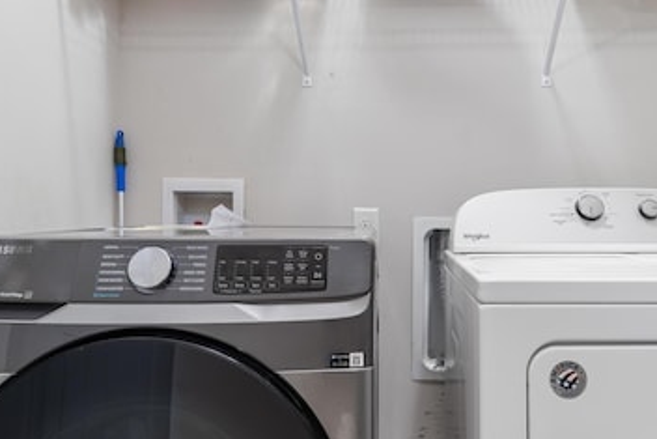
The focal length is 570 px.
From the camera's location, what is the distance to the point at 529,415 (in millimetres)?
679

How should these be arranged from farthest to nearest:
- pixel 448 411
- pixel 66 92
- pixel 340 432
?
pixel 66 92 > pixel 448 411 > pixel 340 432

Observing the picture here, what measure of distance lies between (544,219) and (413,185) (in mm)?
396

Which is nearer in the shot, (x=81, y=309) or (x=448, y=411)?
(x=81, y=309)

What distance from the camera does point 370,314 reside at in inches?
34.0

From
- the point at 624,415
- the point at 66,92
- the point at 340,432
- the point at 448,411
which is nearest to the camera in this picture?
the point at 624,415

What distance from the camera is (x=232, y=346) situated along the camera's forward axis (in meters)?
0.85

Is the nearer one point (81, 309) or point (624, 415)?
point (624, 415)

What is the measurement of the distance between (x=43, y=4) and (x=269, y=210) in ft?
2.26

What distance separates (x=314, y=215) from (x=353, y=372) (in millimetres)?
788

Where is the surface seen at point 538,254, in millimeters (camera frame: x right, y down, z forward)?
(469, 79, 1206)

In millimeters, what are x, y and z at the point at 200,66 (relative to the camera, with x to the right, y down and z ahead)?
(-344, -424, 1631)

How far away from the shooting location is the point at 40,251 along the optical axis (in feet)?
2.98

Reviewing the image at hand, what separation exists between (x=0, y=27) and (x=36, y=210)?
1.23 ft

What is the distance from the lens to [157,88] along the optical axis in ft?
5.41

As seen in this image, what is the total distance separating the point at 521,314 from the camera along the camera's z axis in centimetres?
68

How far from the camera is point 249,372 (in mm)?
834

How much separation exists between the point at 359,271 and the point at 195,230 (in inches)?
20.6

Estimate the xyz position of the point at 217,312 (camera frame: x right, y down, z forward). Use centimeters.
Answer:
(-16, 14, 85)

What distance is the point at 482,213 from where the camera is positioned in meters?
1.27

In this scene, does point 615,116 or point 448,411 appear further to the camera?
point 615,116

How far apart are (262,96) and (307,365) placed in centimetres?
96

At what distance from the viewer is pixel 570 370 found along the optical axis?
2.21ft
